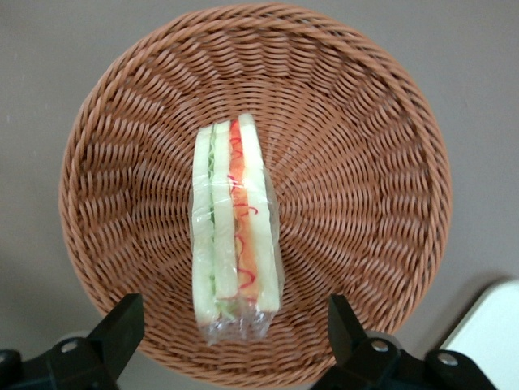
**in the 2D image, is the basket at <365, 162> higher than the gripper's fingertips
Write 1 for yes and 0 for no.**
1

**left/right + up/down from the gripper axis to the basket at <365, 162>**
right by 10.2 cm and up by 6.5 cm

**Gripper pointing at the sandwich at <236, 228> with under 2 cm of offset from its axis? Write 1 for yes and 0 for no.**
0

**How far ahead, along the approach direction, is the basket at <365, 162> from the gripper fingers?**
12.0 cm

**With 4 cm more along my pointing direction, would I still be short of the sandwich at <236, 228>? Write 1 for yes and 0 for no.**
0

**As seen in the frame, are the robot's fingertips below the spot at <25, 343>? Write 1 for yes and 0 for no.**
0

